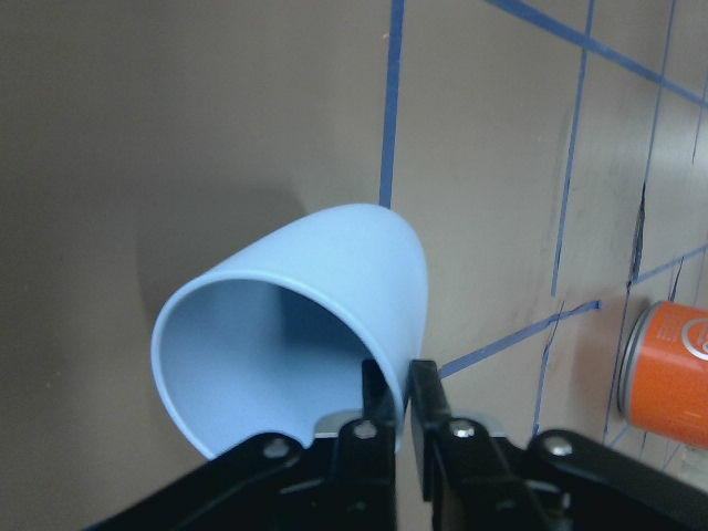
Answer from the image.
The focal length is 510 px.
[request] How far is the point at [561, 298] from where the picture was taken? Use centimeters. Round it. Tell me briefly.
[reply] The point at [561, 298] is at a depth of 47 centimeters.
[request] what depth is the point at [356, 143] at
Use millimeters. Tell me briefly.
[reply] Along the camera's viewing axis, the point at [356, 143] is 250 millimeters out.
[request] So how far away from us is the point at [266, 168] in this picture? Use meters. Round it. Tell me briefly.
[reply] From the lens, the point at [266, 168] is about 0.21 meters away.
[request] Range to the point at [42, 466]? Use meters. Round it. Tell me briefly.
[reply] Looking through the camera, the point at [42, 466] is about 0.17 meters away.
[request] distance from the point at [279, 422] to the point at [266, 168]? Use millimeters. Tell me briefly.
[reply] distance from the point at [279, 422] to the point at [266, 168] is roughly 101 millimeters
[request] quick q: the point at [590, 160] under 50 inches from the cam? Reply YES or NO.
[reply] YES
